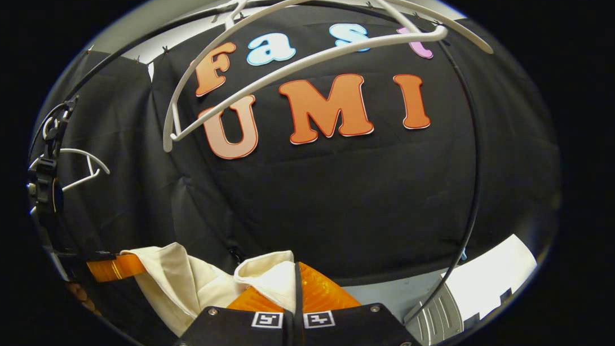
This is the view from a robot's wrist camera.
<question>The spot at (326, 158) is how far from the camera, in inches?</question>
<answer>31.0in</answer>
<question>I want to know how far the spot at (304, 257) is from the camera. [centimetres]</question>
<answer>93.2cm</answer>
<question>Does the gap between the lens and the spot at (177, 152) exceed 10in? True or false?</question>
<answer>True</answer>
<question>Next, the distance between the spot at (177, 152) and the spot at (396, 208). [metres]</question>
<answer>1.164m</answer>
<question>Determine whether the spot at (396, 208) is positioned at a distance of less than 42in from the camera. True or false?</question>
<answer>True</answer>
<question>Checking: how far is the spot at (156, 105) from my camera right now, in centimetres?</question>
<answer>69.2cm</answer>
